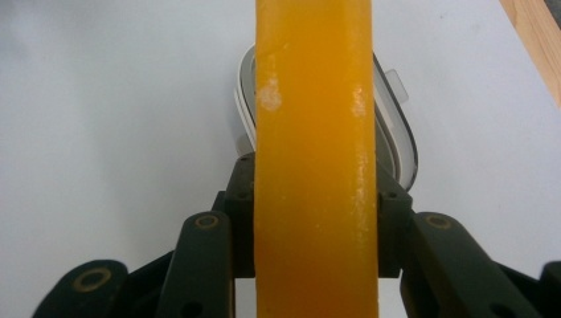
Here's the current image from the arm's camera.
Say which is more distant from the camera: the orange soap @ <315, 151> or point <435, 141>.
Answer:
Point <435, 141>.
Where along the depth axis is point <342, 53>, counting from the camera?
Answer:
About 2.7in.
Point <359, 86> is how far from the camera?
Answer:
About 2.8in.
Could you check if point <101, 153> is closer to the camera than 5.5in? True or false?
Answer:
False.
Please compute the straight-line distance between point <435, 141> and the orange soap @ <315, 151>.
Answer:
About 7.6in.
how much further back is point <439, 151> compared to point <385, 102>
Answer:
About 2.5in.
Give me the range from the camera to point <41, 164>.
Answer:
About 8.3in.
